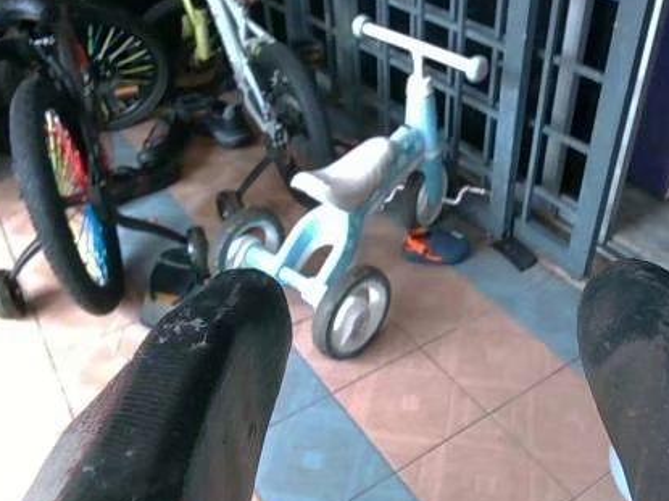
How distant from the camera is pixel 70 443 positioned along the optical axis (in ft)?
0.215

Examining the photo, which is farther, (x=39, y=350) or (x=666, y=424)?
(x=39, y=350)

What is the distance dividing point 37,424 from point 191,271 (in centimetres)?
38.3

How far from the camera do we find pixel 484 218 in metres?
1.415

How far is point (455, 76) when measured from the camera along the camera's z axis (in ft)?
4.398

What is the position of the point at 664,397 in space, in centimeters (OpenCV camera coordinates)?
(3.7, 1.7, 7.1)

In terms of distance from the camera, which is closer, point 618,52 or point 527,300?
point 618,52

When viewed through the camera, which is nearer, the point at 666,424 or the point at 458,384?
the point at 666,424

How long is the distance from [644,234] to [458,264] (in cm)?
42.9

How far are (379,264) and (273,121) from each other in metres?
0.387

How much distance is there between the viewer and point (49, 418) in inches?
45.60

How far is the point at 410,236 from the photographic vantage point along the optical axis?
140.5 centimetres

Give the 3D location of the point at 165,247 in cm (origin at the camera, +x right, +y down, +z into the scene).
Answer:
(-35.9, -0.7, 146.1)

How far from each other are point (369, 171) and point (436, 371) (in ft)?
1.251

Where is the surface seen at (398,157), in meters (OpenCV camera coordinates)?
(0.126, -0.181, 1.276)

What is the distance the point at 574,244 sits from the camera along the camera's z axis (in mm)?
1268

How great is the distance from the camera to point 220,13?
63.93 inches

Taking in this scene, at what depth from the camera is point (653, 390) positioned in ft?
0.243

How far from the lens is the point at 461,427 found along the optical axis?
1.060m

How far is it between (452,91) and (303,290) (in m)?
0.531

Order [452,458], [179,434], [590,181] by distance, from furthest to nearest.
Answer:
[590,181], [452,458], [179,434]

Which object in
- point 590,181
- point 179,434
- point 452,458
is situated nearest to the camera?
point 179,434

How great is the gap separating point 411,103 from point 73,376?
803mm
